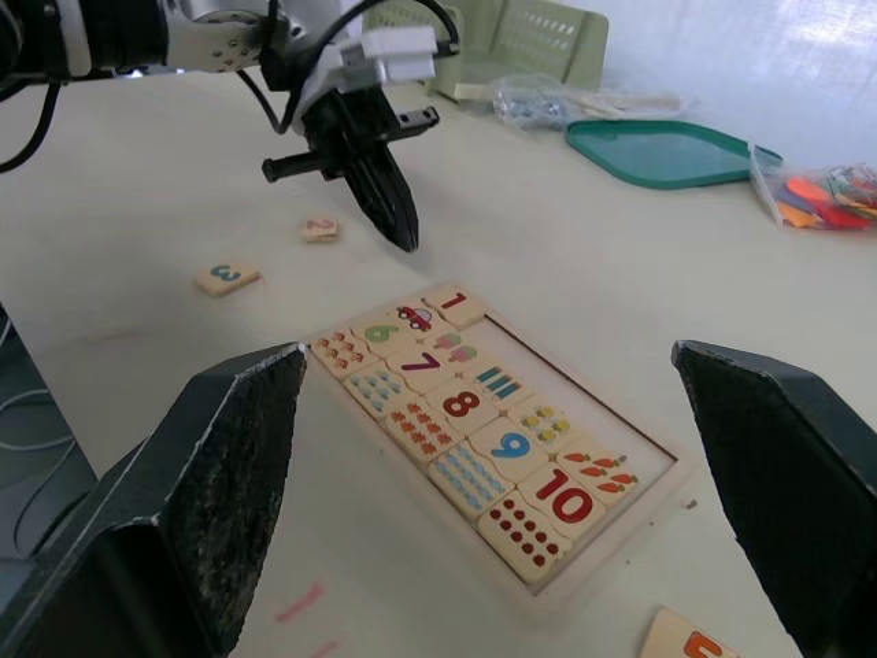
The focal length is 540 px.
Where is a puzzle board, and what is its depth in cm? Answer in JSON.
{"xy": [515, 455], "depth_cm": 27.0}
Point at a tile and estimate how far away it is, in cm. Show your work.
Location: (515, 528)
Endpoints: (495, 506), (551, 566)
Size in the image = sqrt((551 - 495)^2 + (566 - 506)^2) = 82 px
True size: about 3.5 cm
Distance from the camera = focal length * true size / size in the image = 540 * 3.5 / 82 = 23.0 cm
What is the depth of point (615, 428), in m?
0.293
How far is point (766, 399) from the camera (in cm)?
7.4
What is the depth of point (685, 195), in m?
0.553
